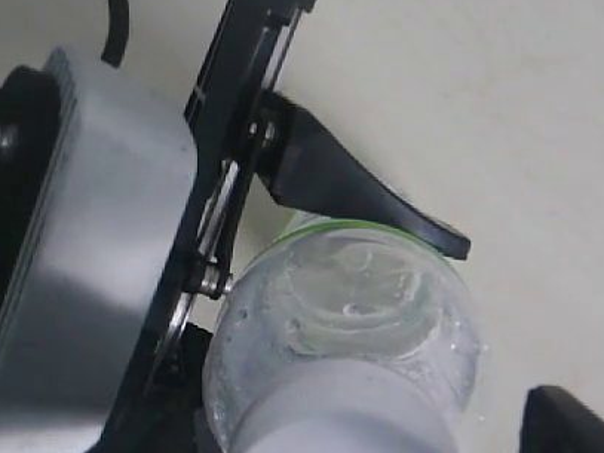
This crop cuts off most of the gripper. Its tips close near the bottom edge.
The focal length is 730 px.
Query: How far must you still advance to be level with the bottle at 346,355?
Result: 1.7 centimetres.
